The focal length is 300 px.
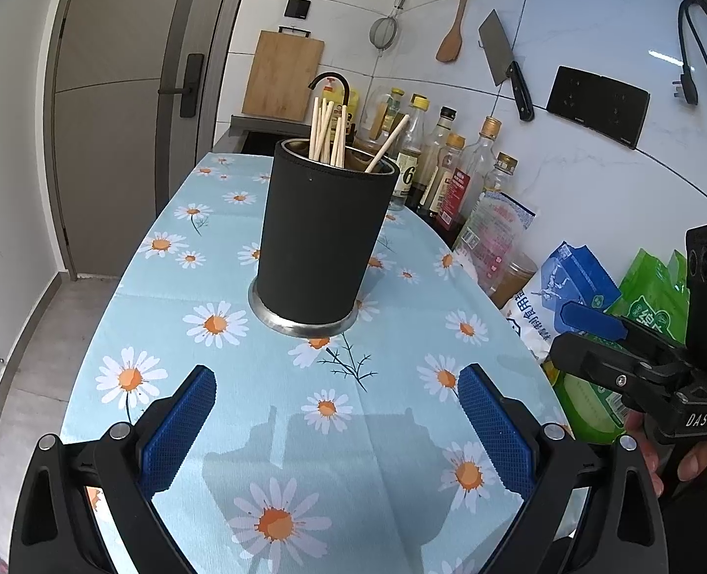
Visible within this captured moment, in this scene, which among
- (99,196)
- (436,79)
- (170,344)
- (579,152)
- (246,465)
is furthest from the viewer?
(99,196)

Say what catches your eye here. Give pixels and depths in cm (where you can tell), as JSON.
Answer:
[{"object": "counter", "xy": [220, 377]}, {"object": "chopstick holder", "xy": [324, 234], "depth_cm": 22.9}]

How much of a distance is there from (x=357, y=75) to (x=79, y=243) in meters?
1.615

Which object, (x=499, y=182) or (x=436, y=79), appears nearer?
(x=499, y=182)

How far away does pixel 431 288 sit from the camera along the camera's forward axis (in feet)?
1.361

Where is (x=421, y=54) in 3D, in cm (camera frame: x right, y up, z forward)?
(21.0, 68.4, 69.0)

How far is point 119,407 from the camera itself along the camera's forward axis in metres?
0.166

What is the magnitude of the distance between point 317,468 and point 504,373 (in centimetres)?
23.8

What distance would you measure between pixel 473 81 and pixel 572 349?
0.631 m

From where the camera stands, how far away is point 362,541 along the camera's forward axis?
0.485ft

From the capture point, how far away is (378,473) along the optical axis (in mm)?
194

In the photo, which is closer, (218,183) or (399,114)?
(218,183)

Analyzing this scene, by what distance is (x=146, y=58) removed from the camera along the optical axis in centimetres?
73.7

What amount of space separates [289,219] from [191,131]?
1.159 metres

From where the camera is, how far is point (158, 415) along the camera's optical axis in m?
0.071

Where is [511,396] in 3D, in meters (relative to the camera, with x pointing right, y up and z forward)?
(0.174, -0.119, 0.284)

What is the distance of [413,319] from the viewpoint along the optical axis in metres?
0.350

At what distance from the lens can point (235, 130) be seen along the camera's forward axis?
95.4 centimetres
